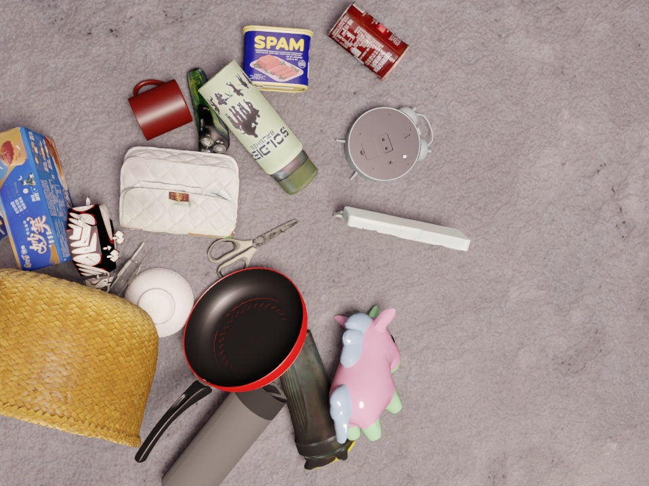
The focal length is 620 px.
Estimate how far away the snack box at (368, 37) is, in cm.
103.2
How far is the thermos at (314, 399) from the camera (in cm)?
103.9
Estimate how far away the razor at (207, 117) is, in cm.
102.0
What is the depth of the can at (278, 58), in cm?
102.9
